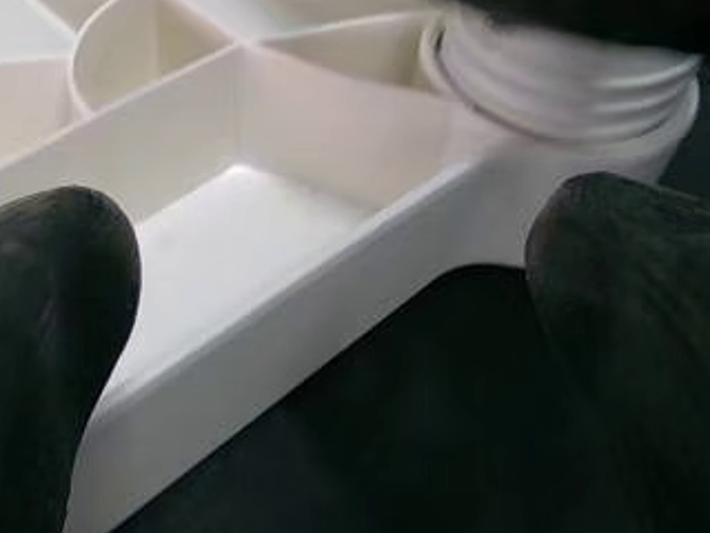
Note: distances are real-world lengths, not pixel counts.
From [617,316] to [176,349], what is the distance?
0.056m

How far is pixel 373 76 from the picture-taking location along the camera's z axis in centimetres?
16.9

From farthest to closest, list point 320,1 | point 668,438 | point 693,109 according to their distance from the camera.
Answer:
1. point 320,1
2. point 693,109
3. point 668,438

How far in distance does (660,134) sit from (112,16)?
0.338 feet

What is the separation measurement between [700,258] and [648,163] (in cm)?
8.8

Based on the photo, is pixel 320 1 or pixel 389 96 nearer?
pixel 389 96

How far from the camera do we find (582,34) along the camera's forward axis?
0.426 feet

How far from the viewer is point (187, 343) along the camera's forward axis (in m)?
0.116

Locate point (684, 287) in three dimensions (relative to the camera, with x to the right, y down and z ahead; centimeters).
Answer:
(2.6, 0.1, 7.5)

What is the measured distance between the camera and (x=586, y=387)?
0.304 ft

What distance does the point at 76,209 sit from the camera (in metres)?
0.091

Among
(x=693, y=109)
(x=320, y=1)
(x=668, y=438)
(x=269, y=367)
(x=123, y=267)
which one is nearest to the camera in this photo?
(x=668, y=438)

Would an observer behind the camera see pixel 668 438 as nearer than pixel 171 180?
Yes

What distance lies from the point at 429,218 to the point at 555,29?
0.035 metres

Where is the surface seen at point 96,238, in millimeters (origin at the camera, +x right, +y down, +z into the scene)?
(-27, -3, 92)

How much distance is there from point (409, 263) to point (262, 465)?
4.1 centimetres

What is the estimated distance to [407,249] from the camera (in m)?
0.149

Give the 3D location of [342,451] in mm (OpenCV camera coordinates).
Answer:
(-2, 29, 148)

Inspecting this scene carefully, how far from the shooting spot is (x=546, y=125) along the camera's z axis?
15.0 cm

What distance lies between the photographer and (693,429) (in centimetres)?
7.4

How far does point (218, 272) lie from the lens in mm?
159
